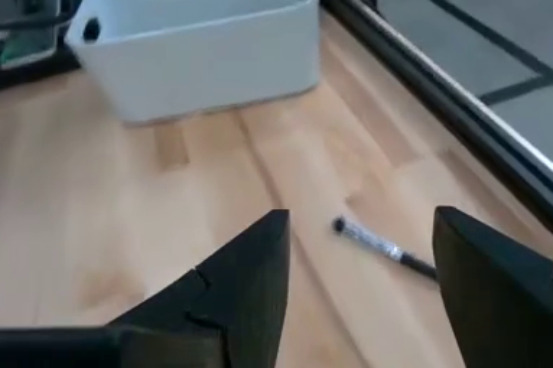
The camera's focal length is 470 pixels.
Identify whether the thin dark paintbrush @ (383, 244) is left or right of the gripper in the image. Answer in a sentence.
To bring the tool in line with the thin dark paintbrush @ (383, 244), nudge it right.
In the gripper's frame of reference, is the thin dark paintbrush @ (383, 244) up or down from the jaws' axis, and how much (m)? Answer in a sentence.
For the arm to point straight at the thin dark paintbrush @ (383, 244), its up/down shift in the gripper's own frame is 0.091 m down.
